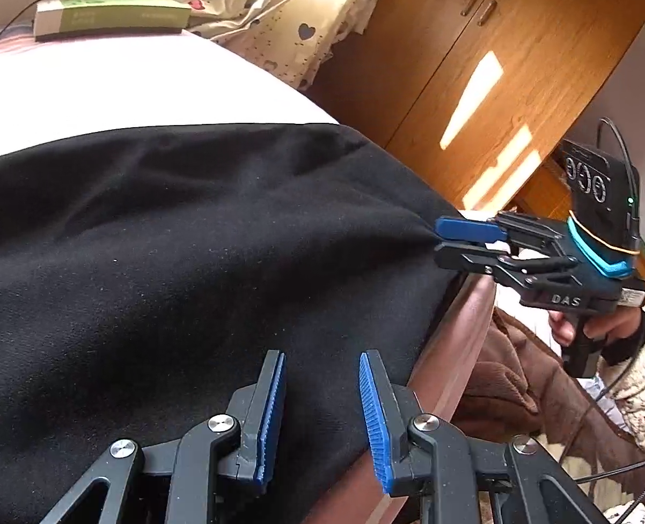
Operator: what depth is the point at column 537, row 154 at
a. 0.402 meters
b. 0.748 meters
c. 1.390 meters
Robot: b
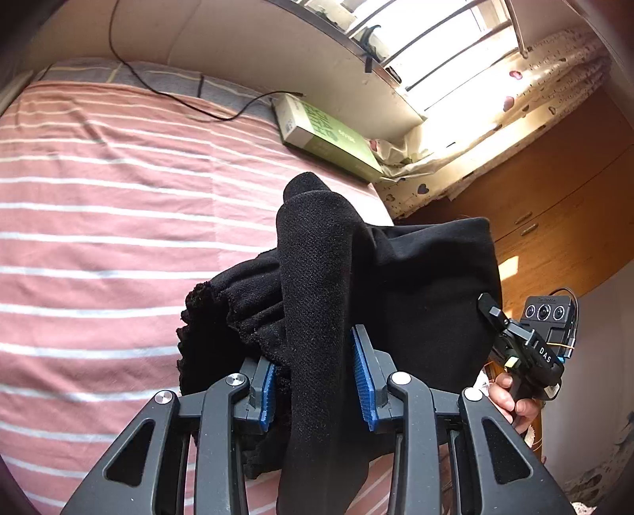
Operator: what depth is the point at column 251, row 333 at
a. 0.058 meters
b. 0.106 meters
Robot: b
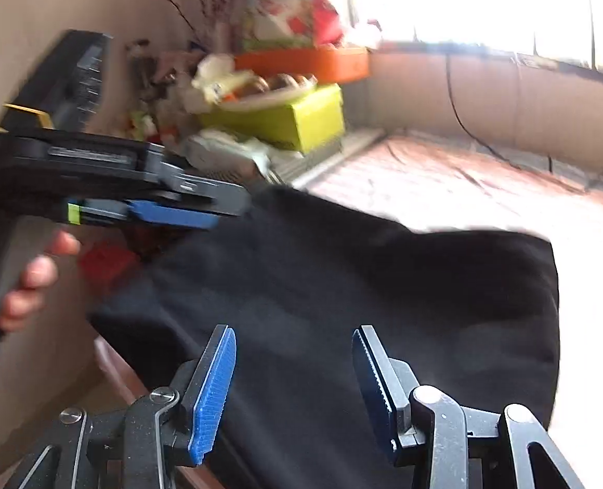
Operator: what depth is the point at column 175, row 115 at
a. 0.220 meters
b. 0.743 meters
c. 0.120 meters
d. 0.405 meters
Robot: b
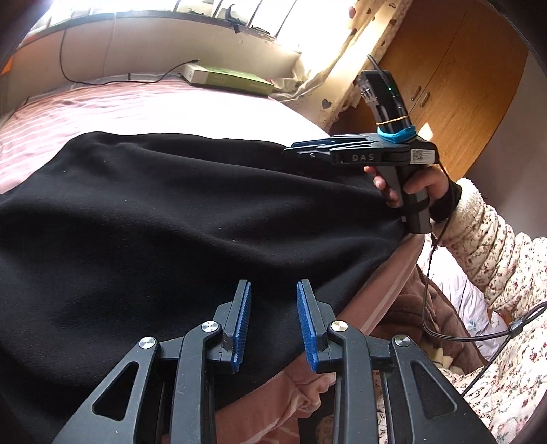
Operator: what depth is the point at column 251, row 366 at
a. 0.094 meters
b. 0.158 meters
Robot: a
